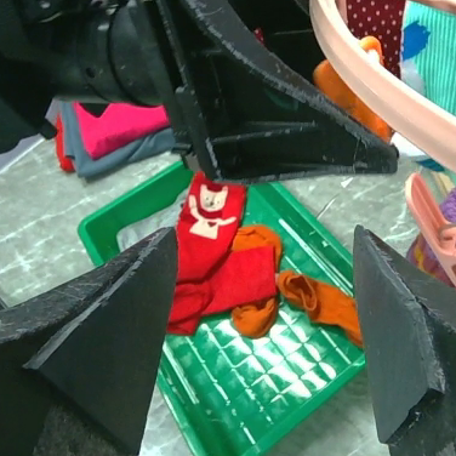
Q1. By how much, and which way, is the green plastic tray at (237, 392) off to the side of the gripper?
Options: right by 1.7 inches | left by 1.7 inches
A1. left by 1.7 inches

Q2. How far forward of the tool tip is the green plastic tray at (237, 392), along the tool axis?
Options: 11.1 inches | 22.0 inches | 2.8 inches | 5.6 inches
A2. 2.8 inches

